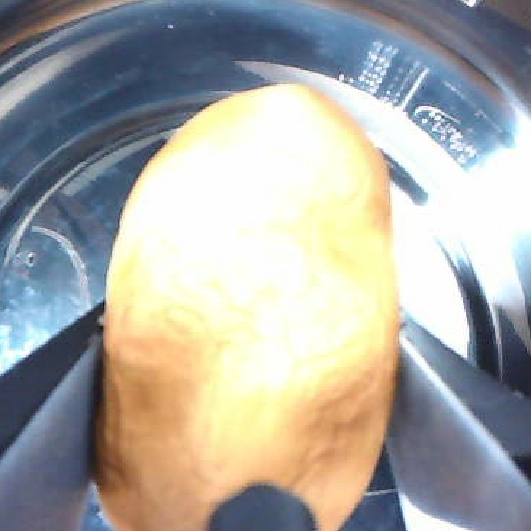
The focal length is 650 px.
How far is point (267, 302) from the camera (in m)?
0.091
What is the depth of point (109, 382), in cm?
10.0
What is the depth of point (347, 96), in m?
0.163
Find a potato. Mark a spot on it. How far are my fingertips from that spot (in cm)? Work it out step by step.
Where the fingertips would meet: at (253, 316), depth ≈ 13.4 cm
Potato: at (250, 331), depth ≈ 8.9 cm
Ahead = object depth − fingertip depth = 8.9 − 13.4 = -4.5 cm
Right of the fingertips ≈ 0.0 cm
Down from the fingertips ≈ -0.7 cm
Distance = √(ahead² + right² + down²) = √((-4.5)² + 0.0² + (-0.7)²) = 4.6 cm
